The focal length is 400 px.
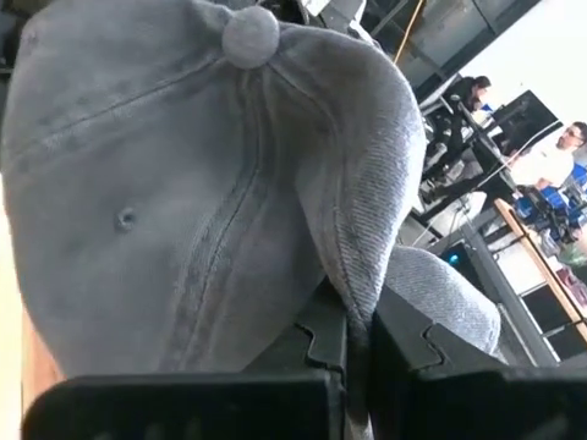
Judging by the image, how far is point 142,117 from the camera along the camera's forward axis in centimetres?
14.2

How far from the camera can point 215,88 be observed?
139mm

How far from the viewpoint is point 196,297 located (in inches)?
5.15

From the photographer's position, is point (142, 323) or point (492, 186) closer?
point (142, 323)

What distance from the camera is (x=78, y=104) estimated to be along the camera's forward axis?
140 millimetres

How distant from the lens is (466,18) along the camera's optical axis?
4992 millimetres

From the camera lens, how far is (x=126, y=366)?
135mm

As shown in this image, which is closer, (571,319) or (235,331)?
(235,331)

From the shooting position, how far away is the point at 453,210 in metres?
4.17

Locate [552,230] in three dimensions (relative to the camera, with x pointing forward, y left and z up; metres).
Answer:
(3.428, -2.332, -0.094)

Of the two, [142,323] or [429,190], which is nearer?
[142,323]

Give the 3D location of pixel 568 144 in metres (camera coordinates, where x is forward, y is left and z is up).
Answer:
(3.799, -2.756, 0.755)

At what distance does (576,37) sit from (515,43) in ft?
2.15

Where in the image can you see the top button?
(252, 36)

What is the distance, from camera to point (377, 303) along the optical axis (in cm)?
8.4

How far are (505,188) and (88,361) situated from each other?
416.6 cm

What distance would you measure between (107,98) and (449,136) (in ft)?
14.00

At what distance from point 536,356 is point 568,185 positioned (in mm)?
1792
